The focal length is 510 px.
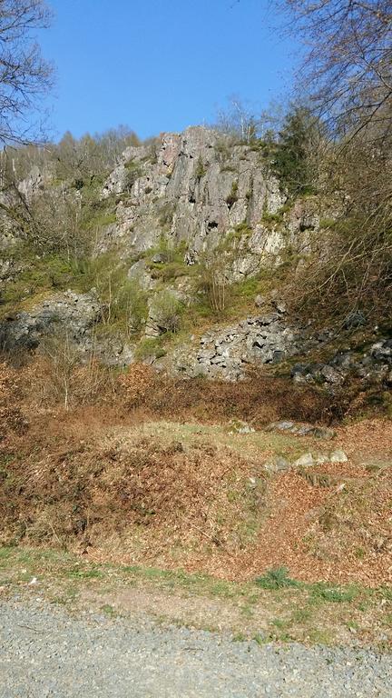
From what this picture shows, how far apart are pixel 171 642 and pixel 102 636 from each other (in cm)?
68

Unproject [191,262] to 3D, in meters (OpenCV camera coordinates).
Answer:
(-0.28, -5.89, 34.34)

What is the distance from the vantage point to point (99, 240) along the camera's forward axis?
41.3 m

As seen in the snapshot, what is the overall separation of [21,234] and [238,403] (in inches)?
340

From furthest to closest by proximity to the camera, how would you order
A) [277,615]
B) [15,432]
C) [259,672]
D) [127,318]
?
[127,318] > [15,432] > [277,615] > [259,672]

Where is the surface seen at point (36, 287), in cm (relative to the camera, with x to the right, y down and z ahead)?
(-1099, -423, 3488)

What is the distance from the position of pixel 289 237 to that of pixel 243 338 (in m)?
9.49

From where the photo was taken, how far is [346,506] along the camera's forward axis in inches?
305

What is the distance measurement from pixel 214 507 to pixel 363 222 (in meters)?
5.86

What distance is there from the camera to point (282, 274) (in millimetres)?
28312

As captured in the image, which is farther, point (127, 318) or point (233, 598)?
point (127, 318)

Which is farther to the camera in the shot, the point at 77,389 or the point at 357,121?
the point at 77,389

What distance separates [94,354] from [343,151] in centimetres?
1205

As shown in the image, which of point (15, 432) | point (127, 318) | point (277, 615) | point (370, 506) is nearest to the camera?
point (277, 615)

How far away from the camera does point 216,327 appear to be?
88.6 ft

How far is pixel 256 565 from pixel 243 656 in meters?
2.45

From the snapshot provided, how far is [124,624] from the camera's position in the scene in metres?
5.10

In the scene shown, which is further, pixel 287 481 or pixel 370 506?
pixel 287 481

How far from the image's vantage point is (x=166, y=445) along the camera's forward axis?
415 inches

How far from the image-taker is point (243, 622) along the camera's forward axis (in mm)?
5207

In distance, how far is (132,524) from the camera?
8211 millimetres

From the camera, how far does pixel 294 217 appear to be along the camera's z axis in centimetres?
3077

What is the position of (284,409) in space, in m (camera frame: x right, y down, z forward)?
(2.70, 1.84, 15.41)
